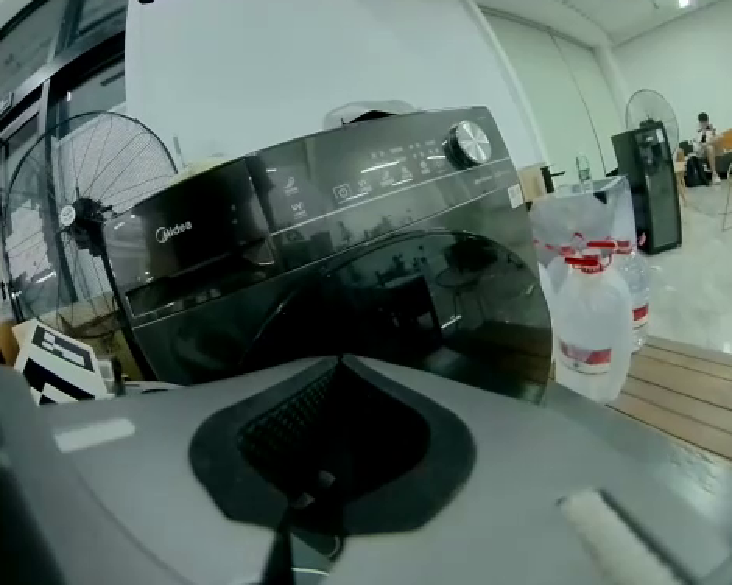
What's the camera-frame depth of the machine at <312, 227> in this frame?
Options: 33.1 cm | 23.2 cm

23.2 cm

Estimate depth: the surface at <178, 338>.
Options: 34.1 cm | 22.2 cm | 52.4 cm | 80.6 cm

22.2 cm

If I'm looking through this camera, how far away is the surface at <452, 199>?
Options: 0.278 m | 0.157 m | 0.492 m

0.278 m

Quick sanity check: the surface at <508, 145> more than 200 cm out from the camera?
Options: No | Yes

No

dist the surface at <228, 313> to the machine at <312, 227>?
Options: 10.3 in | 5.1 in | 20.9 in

5.1 in

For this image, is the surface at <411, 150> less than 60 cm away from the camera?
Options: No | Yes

Yes

